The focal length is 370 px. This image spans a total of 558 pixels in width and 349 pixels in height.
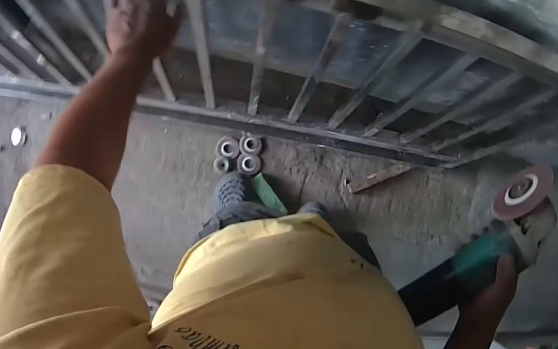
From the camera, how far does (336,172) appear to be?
1309 millimetres

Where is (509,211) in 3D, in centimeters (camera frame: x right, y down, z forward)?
(28.5, 5.0, 38.2)

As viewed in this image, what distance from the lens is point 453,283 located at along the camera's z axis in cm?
41.0

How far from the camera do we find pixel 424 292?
442 millimetres

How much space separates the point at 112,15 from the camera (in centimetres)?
43.0

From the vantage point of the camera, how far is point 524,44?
58.4 centimetres

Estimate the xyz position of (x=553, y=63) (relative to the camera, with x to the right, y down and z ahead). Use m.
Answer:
(0.598, -0.220, 0.591)

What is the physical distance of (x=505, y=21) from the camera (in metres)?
0.550

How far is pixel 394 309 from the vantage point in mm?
317

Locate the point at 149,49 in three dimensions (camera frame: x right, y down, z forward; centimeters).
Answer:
(-17.0, -16.6, 44.3)

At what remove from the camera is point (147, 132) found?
1197mm

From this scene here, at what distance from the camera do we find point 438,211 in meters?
1.353
